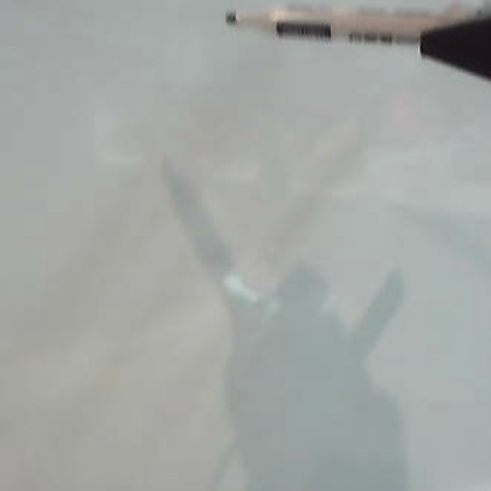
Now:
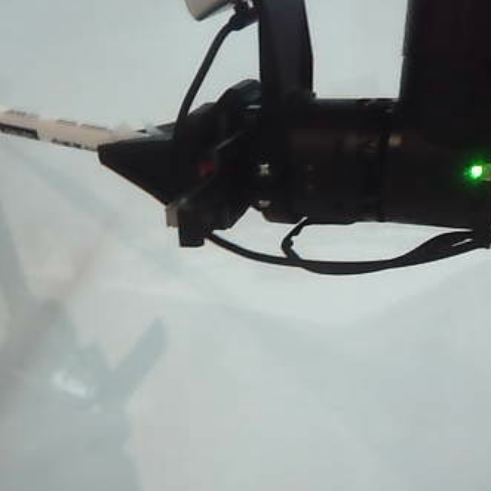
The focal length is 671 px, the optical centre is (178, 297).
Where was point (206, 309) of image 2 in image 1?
[413, 177]
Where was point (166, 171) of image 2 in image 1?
moved
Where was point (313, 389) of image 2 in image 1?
out of view
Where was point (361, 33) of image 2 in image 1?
out of view
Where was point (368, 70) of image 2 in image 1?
out of view
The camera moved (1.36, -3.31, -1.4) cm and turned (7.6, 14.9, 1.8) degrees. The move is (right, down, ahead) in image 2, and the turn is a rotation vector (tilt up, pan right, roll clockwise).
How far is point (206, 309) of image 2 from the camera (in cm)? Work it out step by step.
Same point in image 1: (413, 177)
Lens distortion: small
Corrected for the turn = (413, 177) rotated by (-7.6, -14.9, -1.8) degrees = (225, 267)
Disparity in y = 267 - 309 = -42 px
Pixels from centre = 267 - 297 = -30 px
Depth = (focal length · move down - pixels from centre · move ahead) / disparity = (671 · (-3.31) - (-30) · (-1.4)) / (-42) = (-2221.01 - 42) / (-42) = -2263.01 / (-42) = 53.9 cm
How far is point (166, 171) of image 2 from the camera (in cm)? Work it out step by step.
Same point in image 1: it moved, so can't triangulate
Estimated depth ≈ 33.4 cm
